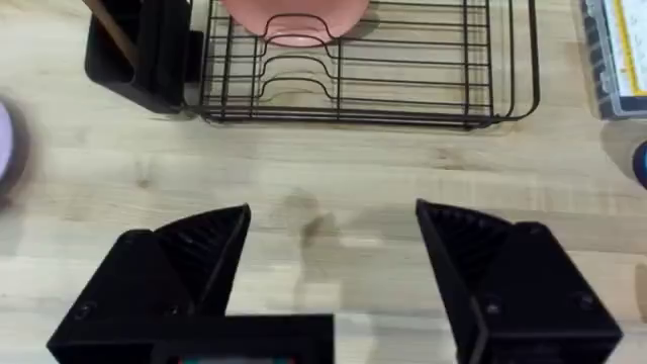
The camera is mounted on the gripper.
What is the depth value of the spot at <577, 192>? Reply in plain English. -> Depth: 0.464 m.
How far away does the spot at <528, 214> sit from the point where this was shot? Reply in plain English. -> It's about 0.460 m away.
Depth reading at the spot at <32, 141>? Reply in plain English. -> Maybe 0.475 m.
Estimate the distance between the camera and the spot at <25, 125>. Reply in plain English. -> Roughly 0.479 m from the viewpoint.
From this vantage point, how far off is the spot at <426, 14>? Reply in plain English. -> About 0.504 m.
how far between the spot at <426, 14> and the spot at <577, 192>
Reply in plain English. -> About 0.304 m, straight-line.
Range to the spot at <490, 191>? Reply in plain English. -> The depth is 0.465 m.
